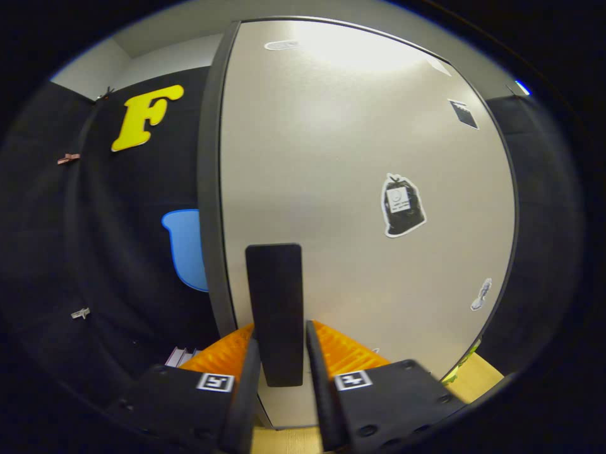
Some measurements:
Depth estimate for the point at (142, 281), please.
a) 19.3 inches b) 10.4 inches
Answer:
a) 19.3 inches
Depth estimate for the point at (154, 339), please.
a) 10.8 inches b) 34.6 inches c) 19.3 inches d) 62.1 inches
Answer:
c) 19.3 inches
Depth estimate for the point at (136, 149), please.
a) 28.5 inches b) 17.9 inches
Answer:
b) 17.9 inches
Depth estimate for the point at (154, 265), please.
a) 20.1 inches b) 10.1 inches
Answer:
a) 20.1 inches
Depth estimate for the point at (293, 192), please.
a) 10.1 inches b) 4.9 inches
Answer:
b) 4.9 inches
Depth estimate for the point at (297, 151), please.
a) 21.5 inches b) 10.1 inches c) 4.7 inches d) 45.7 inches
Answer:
c) 4.7 inches
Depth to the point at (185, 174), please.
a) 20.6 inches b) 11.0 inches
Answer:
a) 20.6 inches
